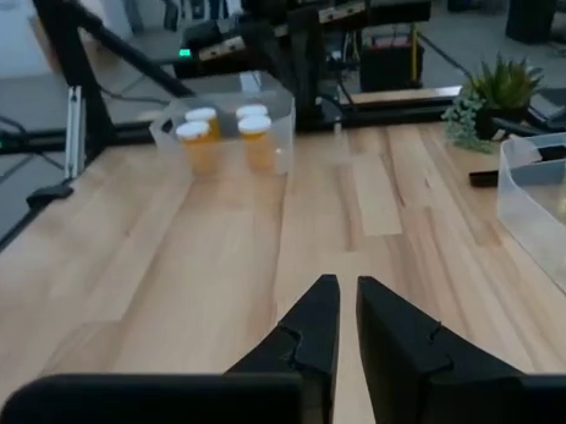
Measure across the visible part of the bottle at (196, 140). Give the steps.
Physical size ≈ 7.7 cm
Edge pixels: (190, 122), (208, 175)
Size in pixels = √((208 − 190)² + (175 − 122)²) = 56 px
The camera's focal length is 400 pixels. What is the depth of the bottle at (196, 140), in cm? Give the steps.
Distance from the camera = focal length × physical size ÷ size in pixels = 400 × 7.7 ÷ 56 = 55.0 cm
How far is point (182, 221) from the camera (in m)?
0.48
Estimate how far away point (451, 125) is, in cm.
60.3
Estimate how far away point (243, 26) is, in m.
0.37
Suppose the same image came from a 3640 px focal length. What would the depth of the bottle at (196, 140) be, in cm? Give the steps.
Distance from the camera = focal length × physical size ÷ size in pixels = 3640 × 7.7 ÷ 56 = 500.5 cm
